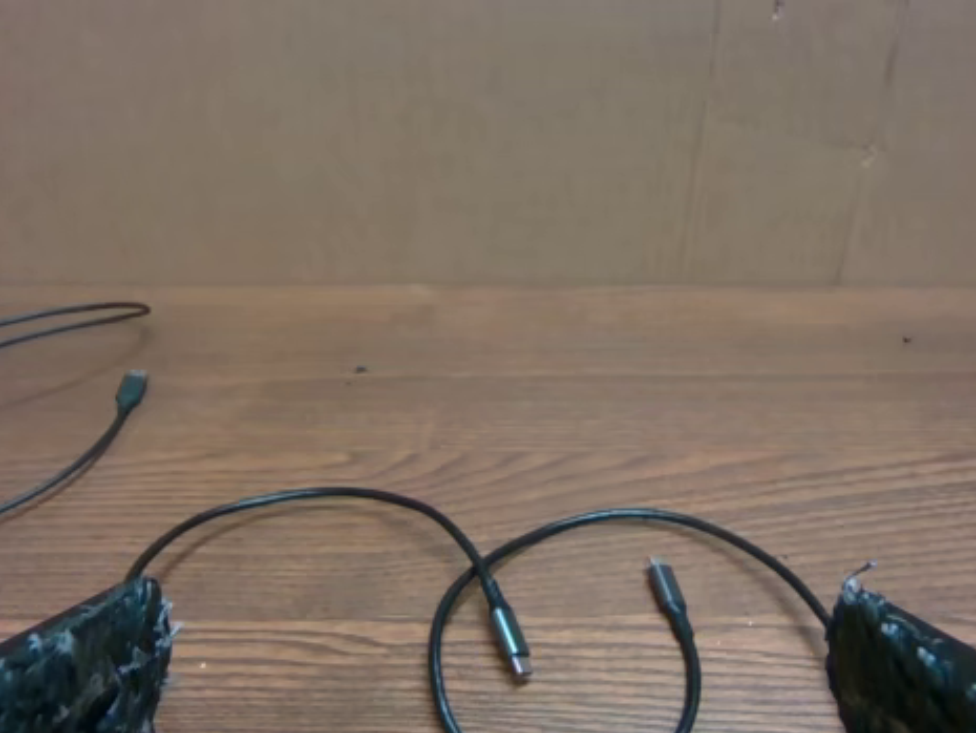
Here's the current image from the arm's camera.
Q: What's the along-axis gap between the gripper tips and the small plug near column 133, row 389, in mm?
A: 329 mm.
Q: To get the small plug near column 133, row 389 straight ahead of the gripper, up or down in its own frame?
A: Down.
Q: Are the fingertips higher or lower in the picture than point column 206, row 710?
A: Higher.
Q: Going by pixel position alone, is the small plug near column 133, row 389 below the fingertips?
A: No.
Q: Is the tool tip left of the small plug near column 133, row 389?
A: No.
